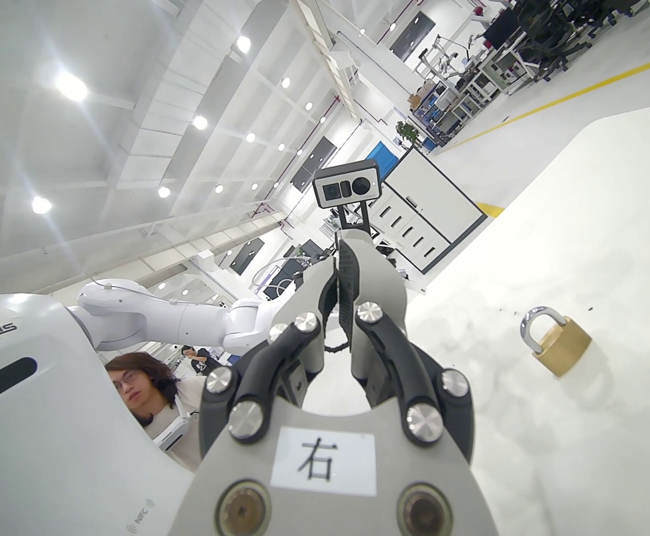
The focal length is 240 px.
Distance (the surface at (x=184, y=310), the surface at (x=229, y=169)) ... 5.08 m.
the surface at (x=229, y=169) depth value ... 4.84 m.
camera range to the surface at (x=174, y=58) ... 2.67 m.
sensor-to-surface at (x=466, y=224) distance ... 1.93 m.
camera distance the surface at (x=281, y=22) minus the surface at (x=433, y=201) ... 1.53 m.
